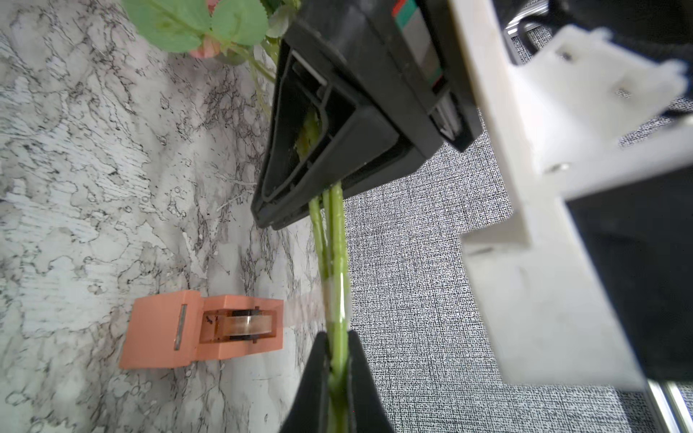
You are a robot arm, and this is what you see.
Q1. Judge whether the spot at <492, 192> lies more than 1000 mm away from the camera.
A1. Nope.

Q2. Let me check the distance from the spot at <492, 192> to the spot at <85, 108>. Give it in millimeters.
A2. Approx. 663 mm.

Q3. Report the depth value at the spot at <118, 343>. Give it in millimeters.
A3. Approx. 172 mm.

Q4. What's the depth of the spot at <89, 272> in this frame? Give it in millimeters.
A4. Approx. 166 mm.

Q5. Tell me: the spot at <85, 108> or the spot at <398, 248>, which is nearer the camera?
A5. The spot at <85, 108>.

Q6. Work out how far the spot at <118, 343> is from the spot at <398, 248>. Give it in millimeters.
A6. Approx. 509 mm.

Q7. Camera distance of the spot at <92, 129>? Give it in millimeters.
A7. Approx. 184 mm.

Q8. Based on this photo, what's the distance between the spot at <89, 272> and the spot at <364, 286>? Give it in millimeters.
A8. Approx. 488 mm.

